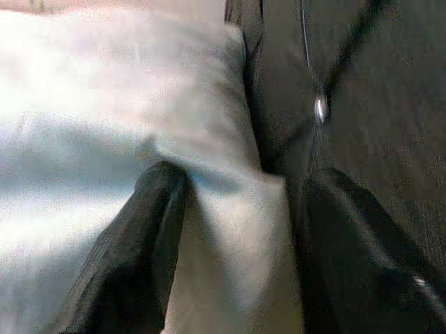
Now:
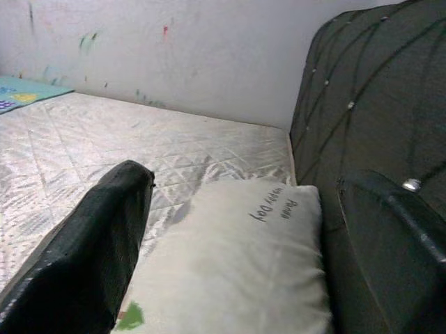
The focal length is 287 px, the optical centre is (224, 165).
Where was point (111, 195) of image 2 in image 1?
on the gripper
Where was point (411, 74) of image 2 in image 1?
out of view
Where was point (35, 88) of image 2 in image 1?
out of view
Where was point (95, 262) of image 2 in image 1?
on the gripper
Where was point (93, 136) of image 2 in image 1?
out of view
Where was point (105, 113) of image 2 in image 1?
out of view
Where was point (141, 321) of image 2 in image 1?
out of view
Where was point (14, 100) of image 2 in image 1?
out of view
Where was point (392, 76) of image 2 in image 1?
out of view
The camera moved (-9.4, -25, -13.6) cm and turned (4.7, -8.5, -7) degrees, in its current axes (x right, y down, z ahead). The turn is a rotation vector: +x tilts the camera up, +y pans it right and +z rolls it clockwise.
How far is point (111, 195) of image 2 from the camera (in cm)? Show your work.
In image 1: it moves with the camera, so can't triangulate
Depth ≈ 7.3 cm
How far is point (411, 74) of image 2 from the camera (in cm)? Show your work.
In image 1: out of view, so can't triangulate
Depth ≈ 38.7 cm
